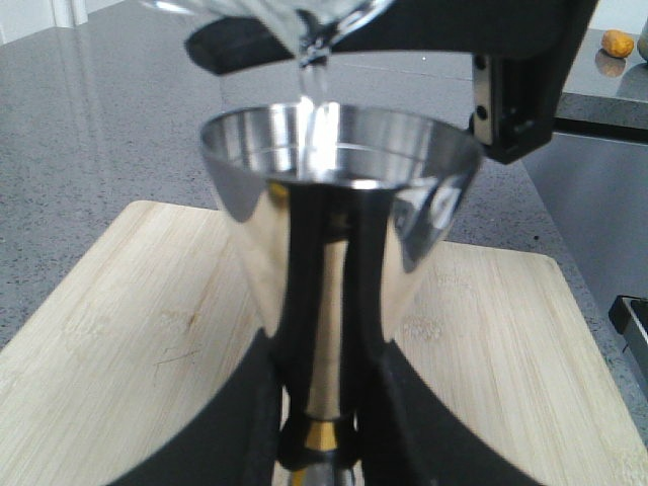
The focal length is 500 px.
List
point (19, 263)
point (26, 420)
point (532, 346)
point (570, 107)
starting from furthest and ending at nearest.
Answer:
point (570, 107) → point (19, 263) → point (532, 346) → point (26, 420)

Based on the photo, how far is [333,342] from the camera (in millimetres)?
83

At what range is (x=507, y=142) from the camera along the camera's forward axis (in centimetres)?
14.4

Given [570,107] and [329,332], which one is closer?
[329,332]

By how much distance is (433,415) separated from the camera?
0.076 metres

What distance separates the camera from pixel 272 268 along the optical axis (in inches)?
3.04

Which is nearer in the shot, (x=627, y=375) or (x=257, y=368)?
(x=257, y=368)

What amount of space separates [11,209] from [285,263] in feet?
1.116

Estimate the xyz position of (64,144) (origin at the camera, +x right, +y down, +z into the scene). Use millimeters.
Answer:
(-223, -67, 432)

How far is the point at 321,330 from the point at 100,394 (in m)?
0.166

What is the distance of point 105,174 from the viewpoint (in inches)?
15.59

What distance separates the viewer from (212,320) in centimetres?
24.9

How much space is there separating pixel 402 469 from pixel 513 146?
0.344 feet

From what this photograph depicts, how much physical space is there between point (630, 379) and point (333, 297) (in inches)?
10.15

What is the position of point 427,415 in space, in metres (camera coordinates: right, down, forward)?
(0.016, 0.030, 0.079)

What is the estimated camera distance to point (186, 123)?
49.7 cm

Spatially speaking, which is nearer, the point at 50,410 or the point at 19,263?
the point at 50,410

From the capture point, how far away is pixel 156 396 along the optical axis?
21.0cm

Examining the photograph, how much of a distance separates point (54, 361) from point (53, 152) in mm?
256

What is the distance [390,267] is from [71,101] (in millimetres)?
528

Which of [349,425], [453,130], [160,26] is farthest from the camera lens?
[160,26]

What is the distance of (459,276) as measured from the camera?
0.297 m

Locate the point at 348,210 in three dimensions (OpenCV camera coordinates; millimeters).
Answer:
(3, -2, 66)
